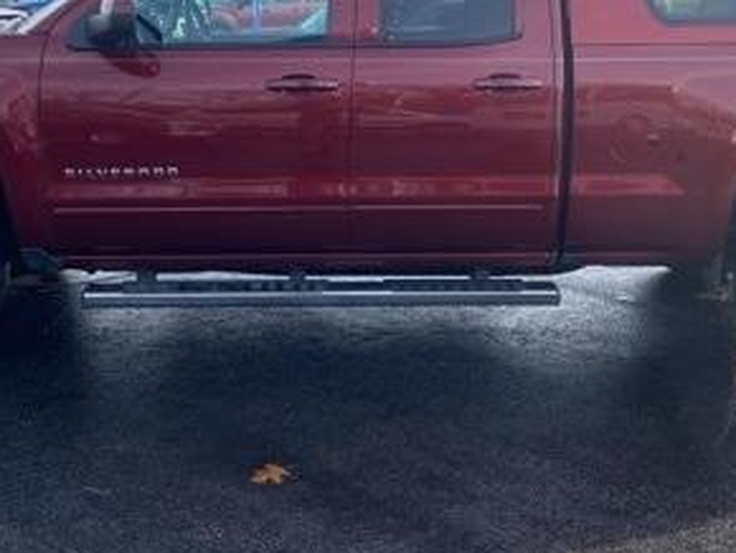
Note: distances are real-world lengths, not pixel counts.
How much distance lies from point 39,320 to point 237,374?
1503 millimetres

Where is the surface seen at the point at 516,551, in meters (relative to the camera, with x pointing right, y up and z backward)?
(0.47, -0.86, -4.10)

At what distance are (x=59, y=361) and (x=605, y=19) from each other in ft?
9.77

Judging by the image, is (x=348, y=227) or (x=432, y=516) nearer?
(x=432, y=516)

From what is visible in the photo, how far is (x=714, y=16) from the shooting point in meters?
5.53

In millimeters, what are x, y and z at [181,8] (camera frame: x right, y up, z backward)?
(-830, 1189, -5620)

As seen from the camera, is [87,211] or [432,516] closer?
[432,516]

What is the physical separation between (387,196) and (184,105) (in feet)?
3.18

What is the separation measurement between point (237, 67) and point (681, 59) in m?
1.93

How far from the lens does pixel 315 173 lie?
560 centimetres

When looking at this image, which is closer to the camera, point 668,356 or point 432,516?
point 432,516

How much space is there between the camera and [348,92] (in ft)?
18.0

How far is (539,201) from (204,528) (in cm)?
220

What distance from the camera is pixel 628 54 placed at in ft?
18.0

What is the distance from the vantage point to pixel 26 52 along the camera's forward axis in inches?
219

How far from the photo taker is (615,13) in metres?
5.51

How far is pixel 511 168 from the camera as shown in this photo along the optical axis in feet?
18.3

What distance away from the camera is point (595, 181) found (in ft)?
18.4

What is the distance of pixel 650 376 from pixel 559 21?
1679mm

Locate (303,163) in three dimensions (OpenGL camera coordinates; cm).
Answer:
(-28, 50, -558)

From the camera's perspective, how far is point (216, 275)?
6043 mm
